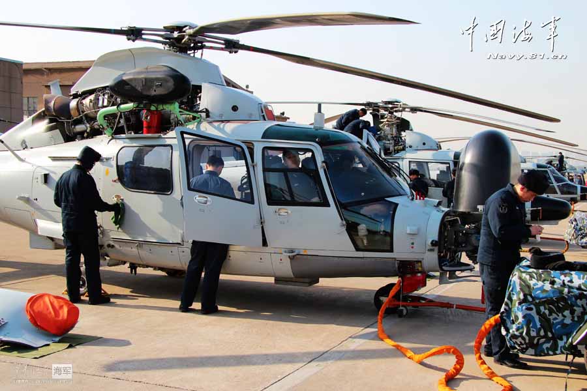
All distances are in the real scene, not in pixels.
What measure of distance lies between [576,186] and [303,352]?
18.9m

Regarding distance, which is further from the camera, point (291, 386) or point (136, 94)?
point (136, 94)

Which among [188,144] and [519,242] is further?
[188,144]

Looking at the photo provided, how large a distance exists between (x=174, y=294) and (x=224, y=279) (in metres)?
1.20

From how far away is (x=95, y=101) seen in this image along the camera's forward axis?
26.8ft

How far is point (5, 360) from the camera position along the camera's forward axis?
4965 millimetres

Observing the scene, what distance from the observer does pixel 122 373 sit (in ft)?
15.6

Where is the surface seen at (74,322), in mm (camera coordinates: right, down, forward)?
(-2121, 1236, 5621)

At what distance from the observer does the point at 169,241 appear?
23.5 feet

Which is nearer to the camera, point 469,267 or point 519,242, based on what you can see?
point 519,242

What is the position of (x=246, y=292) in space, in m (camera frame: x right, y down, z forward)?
(-0.65, 1.35, 8.05)

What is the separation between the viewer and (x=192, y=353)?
5.30 m

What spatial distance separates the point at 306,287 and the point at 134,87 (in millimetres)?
3703

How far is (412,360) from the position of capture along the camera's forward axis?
5188 millimetres

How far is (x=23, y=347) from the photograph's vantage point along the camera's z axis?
208 inches

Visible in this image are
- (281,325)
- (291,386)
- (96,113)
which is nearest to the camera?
(291,386)

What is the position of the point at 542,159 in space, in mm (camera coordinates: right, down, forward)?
(18779, -2725, 43656)

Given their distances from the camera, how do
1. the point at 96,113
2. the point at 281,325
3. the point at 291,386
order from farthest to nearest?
the point at 96,113 > the point at 281,325 > the point at 291,386

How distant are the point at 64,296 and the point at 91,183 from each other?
1611 mm

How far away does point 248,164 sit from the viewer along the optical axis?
22.6 feet

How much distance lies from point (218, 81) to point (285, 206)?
2.56 meters

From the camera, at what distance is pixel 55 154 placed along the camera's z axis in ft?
27.4

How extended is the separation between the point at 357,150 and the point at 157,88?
2.63 meters
